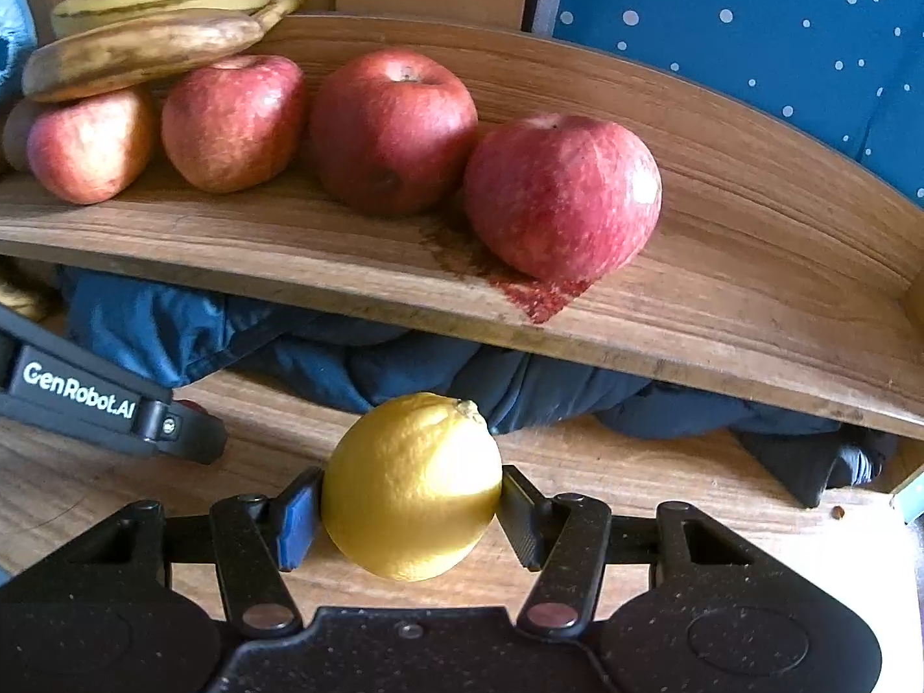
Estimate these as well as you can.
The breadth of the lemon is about 46 mm.
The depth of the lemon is 114 mm.
